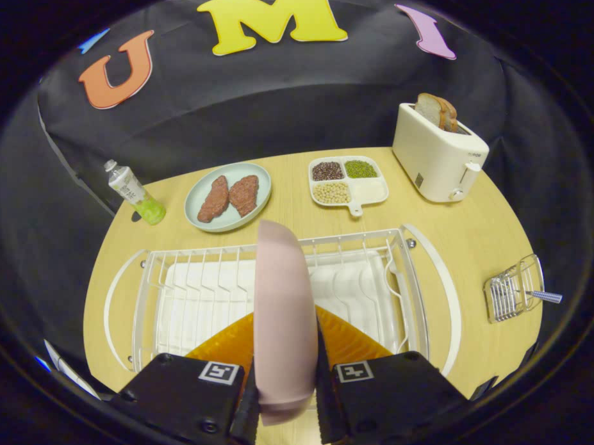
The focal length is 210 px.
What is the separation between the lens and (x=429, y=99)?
0.901 ft

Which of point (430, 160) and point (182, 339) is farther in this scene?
point (430, 160)

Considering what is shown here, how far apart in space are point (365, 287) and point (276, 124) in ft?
1.711

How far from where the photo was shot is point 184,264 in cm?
34.1

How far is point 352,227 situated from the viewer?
369 millimetres

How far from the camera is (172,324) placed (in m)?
0.262

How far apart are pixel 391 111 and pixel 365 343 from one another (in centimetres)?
66.3

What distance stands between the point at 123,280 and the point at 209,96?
23.05 inches

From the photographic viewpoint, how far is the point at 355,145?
1.969 ft

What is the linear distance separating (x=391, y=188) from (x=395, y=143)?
0.504ft

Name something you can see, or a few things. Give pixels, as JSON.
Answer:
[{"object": "rack", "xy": [182, 275]}, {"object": "small wire basket", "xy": [512, 291]}, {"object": "plate", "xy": [284, 313]}, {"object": "spoon", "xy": [546, 296]}]

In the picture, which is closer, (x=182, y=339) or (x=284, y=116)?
(x=182, y=339)

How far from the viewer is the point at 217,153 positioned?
0.586m

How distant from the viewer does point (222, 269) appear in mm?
326

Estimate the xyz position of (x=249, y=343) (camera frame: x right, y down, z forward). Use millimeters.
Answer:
(-25, 73, 89)

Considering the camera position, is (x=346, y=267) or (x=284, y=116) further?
(x=284, y=116)

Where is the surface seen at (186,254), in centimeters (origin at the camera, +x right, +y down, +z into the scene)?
(-17.9, 5.9, 29.8)

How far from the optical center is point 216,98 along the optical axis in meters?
0.430
